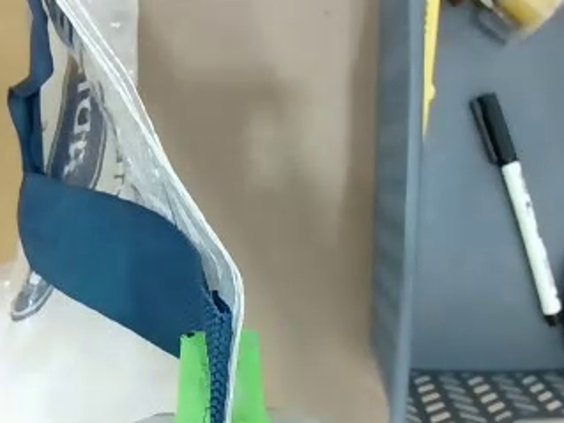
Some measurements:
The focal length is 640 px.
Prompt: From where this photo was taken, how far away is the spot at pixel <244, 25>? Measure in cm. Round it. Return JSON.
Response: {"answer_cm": 36}

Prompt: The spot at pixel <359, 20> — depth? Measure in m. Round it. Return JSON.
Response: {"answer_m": 0.36}

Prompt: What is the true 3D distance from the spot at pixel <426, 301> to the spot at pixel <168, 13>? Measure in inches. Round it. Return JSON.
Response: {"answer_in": 9}

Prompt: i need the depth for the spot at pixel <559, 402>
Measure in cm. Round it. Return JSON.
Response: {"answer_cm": 34}

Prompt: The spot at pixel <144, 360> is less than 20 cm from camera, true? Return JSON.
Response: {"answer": false}

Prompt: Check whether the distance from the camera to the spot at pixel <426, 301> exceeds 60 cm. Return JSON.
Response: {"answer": false}

